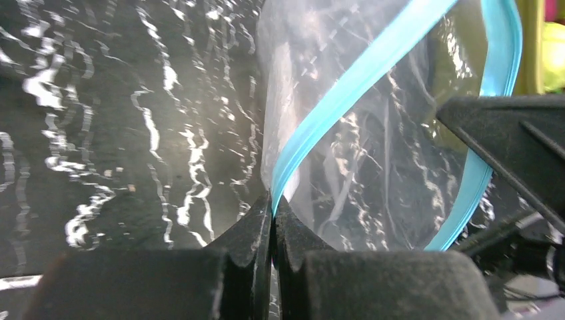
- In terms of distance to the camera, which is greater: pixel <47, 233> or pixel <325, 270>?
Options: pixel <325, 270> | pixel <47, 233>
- pixel <47, 233>
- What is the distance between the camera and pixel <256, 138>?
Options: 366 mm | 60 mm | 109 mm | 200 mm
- 366 mm
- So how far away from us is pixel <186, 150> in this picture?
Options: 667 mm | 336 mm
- 336 mm
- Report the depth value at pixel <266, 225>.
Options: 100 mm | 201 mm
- 100 mm
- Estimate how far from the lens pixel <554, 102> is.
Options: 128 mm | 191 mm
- 128 mm
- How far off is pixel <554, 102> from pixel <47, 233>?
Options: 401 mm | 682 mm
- 401 mm
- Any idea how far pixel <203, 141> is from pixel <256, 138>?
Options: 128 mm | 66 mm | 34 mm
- 66 mm
